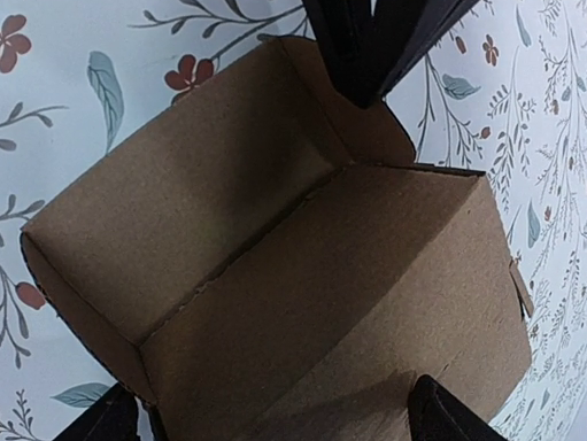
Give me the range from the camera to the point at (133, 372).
10.0 cm.
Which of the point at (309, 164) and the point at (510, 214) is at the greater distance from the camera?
The point at (510, 214).
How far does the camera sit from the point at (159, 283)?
12.0 cm.
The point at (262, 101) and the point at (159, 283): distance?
6.9 cm.
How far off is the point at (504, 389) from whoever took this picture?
12.7 cm.
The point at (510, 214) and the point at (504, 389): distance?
12.4 cm.
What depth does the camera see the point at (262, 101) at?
12.8 cm.
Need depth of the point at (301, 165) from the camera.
13.6 cm.
